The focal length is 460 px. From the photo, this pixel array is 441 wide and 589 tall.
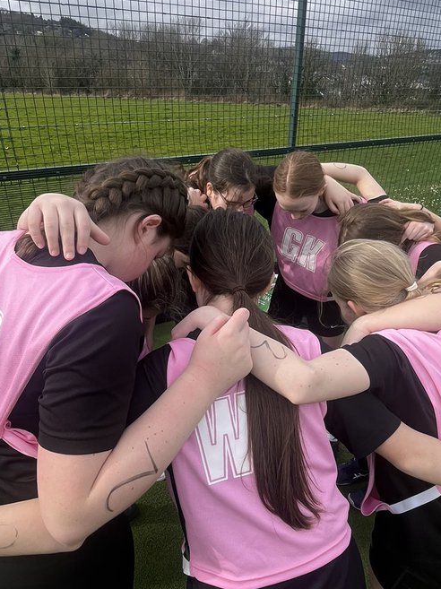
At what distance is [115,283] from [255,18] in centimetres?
358

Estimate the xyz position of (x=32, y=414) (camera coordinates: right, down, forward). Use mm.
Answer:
(-400, 257, 998)

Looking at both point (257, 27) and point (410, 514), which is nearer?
point (410, 514)

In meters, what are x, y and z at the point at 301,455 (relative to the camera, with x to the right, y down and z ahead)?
(0.20, 0.40, 1.14)

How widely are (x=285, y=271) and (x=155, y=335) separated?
1.79 meters

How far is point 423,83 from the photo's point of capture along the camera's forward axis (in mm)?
5424

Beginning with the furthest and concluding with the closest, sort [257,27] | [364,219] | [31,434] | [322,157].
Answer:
[322,157] > [257,27] > [364,219] > [31,434]

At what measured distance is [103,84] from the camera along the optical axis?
128 inches

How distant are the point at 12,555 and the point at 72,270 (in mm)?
675

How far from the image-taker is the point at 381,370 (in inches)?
48.2

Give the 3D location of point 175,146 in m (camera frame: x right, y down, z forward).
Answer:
(-0.39, -1.29, 4.06)

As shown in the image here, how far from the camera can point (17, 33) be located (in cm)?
290

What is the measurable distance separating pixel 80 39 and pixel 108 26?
22 centimetres

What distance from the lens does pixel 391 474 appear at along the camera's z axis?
1431mm

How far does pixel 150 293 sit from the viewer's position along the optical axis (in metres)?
1.82

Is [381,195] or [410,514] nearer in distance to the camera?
[410,514]

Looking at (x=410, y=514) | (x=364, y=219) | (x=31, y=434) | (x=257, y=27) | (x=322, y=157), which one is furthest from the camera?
(x=322, y=157)

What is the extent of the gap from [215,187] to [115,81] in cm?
138

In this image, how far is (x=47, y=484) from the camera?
908mm

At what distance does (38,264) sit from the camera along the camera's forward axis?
3.49 ft

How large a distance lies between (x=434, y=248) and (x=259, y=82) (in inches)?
99.6

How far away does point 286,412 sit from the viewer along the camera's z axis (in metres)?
1.14

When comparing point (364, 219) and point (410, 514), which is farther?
point (364, 219)
